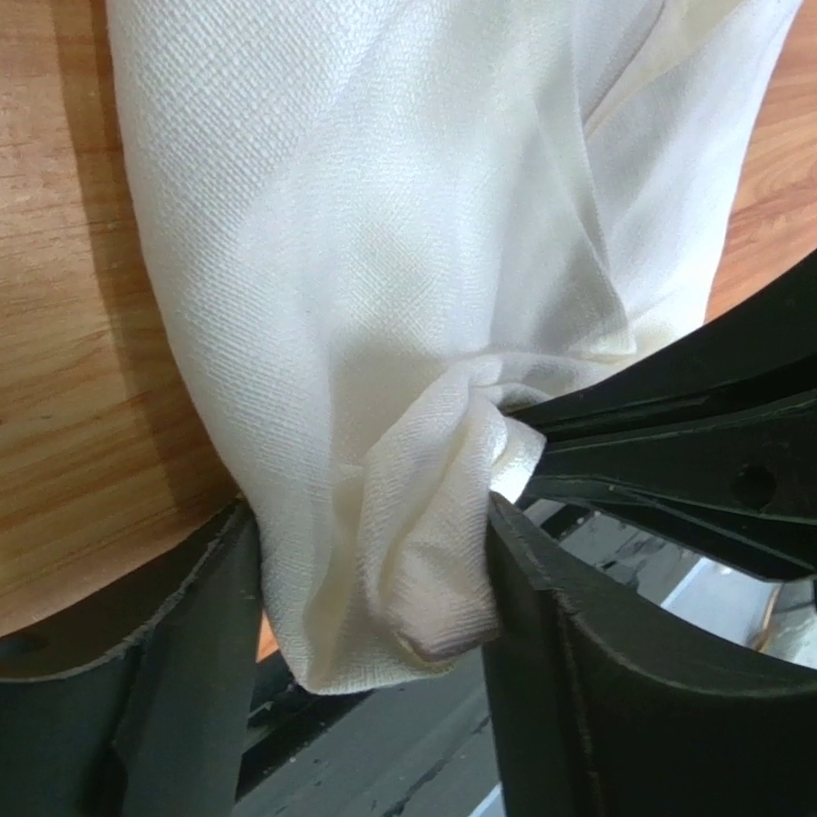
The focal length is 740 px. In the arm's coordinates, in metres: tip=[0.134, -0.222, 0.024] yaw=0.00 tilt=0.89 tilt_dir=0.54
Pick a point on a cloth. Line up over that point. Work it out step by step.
Cloth: at (432, 171)
Going straight down, the gripper lands at: (305, 473)
Offset right in the picture ≈ 0.028 m
Offset up in the picture ≈ 0.061 m
Picture right, in the arm's axes = (cos(yaw), sin(yaw)) = (cos(0.00), sin(0.00)) = (1.000, 0.000)
Picture up, in the arm's axes = (-sin(yaw), cos(yaw)) = (0.000, 1.000)
Move = offset right × picture right + offset up × picture up = 0.028 × (1.000, 0.000) + 0.061 × (0.000, 1.000) = (0.028, 0.061) m
New position = tip + move = (0.134, -0.222) + (0.028, 0.061) = (0.162, -0.161) m
Length of the move = √(0.028² + 0.061²) = 0.067 m
Lined up before moving (within 0.02 m)? 0.067 ≥ 0.02, so no
